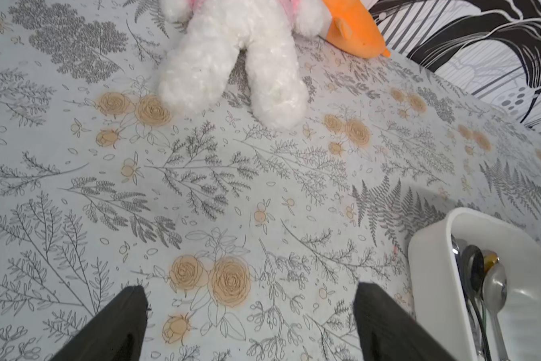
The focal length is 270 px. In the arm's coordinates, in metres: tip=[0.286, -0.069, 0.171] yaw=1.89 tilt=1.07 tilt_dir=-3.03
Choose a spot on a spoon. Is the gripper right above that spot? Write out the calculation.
Spoon: pixel (494, 285)
Going straight down, the gripper lands at: (179, 312)
Gap right in the image ≈ 0.359 m
Gap up in the image ≈ 0.026 m
Image right, in the arm's axes = (cos(yaw), sin(yaw)) = (cos(1.89), sin(1.89)) = (-0.314, 0.949)
Image up, in the arm's axes = (-sin(yaw), cos(yaw)) = (-0.949, -0.314)
Move = gap right × image right + gap up × image up = 0.359 × (-0.314, 0.949) + 0.026 × (-0.949, -0.314) = (-0.137, 0.333) m
Target = tip + move = (0.286, -0.069) + (-0.137, 0.333) = (0.149, 0.264) m
Distance to move = √((-0.137)² + 0.333²) = 0.360 m
Lined up (within 0.02 m)? 0.360 ≥ 0.02, so no
